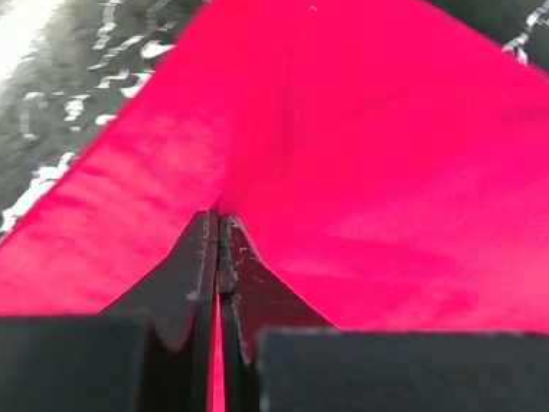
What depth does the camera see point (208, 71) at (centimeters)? around 25 centimeters
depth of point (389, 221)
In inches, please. around 11 inches
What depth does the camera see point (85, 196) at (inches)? around 10 inches
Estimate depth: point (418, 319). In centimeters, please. around 32 centimeters
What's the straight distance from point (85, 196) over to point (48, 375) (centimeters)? around 24 centimeters
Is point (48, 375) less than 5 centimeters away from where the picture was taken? yep
